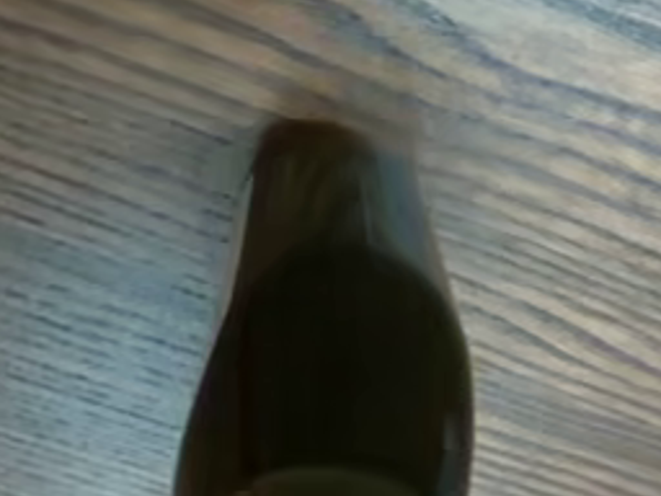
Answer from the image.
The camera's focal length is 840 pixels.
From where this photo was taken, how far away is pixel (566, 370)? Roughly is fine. About 17cm from the camera.
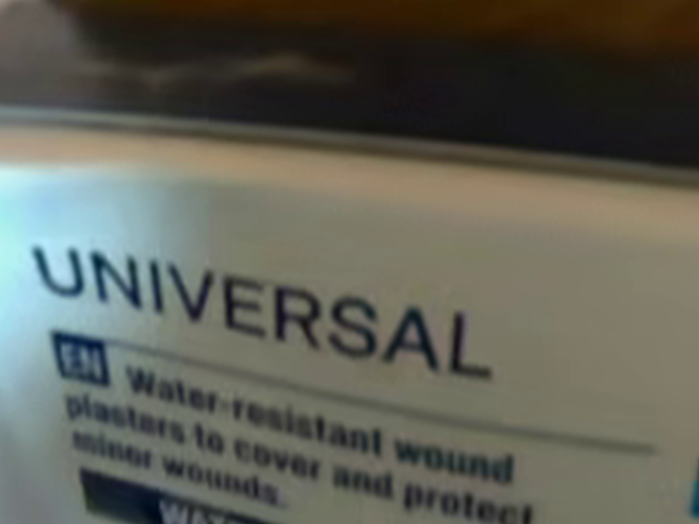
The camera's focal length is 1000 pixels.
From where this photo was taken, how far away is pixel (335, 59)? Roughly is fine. About 7cm from the camera.
